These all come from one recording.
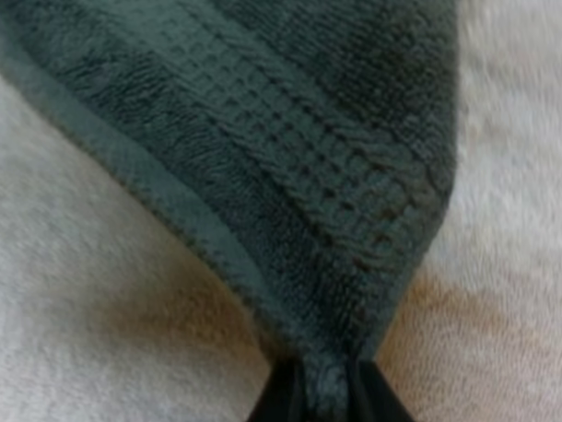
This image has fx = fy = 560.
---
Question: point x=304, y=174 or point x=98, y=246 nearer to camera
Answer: Point x=304, y=174 sits closer.

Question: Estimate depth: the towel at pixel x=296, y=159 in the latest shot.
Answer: Depth: 15.4 cm.

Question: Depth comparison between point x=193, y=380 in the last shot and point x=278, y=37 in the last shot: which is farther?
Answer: Point x=193, y=380 in the last shot is deeper.

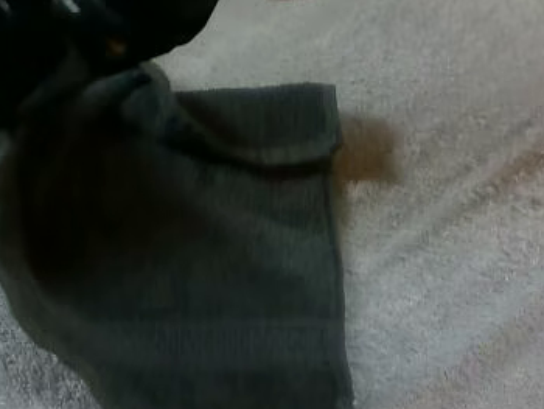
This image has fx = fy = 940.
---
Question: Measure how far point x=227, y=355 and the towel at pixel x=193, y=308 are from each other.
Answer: About 2.8 cm, straight-line.

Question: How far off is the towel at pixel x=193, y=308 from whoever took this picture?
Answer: 43.5 cm.

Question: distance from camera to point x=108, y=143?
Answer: Point x=108, y=143 sits about 47.9 cm away.

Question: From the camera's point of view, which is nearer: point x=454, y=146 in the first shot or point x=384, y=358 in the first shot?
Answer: point x=454, y=146 in the first shot

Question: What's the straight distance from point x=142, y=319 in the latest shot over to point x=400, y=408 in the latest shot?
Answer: Best guess: 12.3 cm.

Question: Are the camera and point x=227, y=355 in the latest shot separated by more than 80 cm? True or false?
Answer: False.

